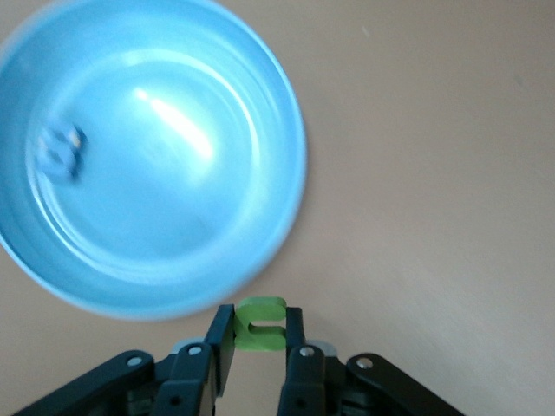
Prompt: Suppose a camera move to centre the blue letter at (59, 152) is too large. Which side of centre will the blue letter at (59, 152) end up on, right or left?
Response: right

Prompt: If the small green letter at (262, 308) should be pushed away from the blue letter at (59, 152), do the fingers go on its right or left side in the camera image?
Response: left

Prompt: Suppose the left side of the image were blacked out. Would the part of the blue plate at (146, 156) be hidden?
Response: yes

